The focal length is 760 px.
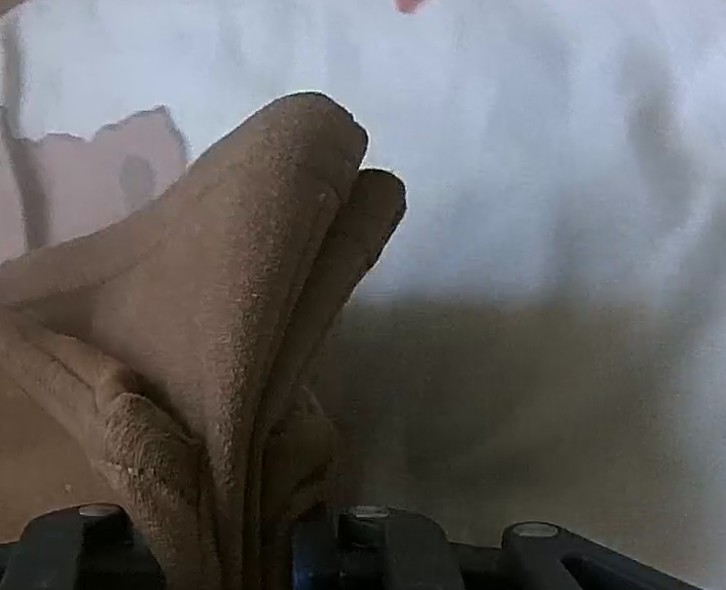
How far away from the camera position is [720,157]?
156 mm

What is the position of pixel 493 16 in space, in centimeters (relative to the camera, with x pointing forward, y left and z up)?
(20.3, -3.8, 7.7)

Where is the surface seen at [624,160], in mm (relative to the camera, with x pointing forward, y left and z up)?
(171, -62, 31)

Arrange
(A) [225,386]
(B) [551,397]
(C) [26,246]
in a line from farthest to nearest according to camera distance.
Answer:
(C) [26,246], (B) [551,397], (A) [225,386]

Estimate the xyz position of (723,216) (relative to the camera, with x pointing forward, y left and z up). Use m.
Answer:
(0.153, -0.079, 0.017)

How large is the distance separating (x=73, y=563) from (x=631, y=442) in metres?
0.119

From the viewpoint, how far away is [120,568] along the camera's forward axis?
3.48 inches

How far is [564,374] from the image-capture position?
0.168m

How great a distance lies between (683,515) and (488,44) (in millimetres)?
131

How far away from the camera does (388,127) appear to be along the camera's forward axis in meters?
0.216

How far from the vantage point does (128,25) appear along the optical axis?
0.323 metres

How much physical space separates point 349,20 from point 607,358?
137 millimetres

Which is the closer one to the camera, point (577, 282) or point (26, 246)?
point (577, 282)

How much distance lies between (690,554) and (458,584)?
8.7 cm

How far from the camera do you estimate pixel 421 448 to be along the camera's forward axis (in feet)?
0.604

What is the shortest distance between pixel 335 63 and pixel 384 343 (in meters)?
0.093

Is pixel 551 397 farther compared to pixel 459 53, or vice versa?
pixel 459 53

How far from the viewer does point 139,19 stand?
0.317m

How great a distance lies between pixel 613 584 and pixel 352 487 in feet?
0.387

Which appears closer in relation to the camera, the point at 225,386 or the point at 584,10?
the point at 225,386

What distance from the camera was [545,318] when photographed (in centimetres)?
17.5

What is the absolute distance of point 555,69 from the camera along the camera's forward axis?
0.187 m

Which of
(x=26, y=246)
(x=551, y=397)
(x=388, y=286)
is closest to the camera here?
(x=551, y=397)
